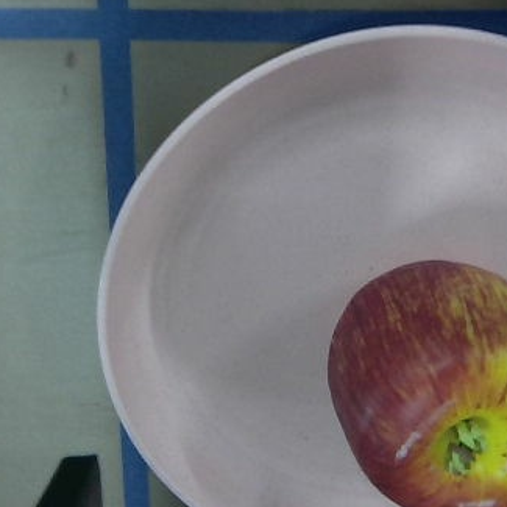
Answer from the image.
### Find the offset of the apple near (451, 386) from the fingertip point, expressed in the gripper frame. Answer in mm. Digits only. Count right and up and forward as positive.
[39, 7, 34]

### To point the jaws dead-on at the bowl near (372, 152), how much should they move horizontally and vertically in the tool frame? Answer in mm. Digits only. Count right and up as positive.
[25, 68]

### Report the distance the bowl near (372, 152) lies ahead of the fingertips along the gripper's heading. Answer in mm. Digits only.
86

